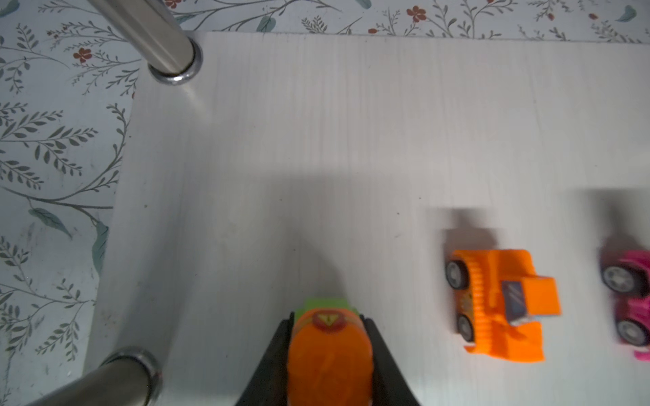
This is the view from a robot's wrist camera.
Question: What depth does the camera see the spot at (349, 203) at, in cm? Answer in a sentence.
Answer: The depth is 12.0 cm.

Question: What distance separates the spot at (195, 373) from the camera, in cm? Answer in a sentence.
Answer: I'd estimate 10.3 cm.

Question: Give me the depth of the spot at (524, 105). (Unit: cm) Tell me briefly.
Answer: About 13.4 cm.

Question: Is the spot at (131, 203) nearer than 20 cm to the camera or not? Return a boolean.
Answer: True

